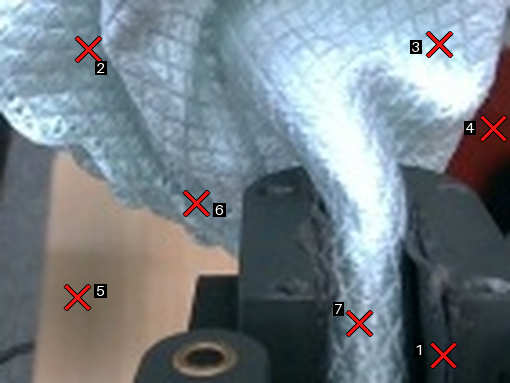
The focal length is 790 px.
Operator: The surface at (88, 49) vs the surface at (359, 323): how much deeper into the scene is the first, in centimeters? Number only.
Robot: 2.1
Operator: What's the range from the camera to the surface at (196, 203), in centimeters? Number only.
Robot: 12.9
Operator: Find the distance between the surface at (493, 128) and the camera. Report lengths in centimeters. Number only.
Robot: 12.9
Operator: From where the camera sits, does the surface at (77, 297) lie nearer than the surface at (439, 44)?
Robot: No.
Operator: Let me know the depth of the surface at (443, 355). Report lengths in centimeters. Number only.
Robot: 7.5
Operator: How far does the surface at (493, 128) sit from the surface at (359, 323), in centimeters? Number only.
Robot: 6.0
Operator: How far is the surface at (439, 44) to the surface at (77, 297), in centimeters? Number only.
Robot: 36.3
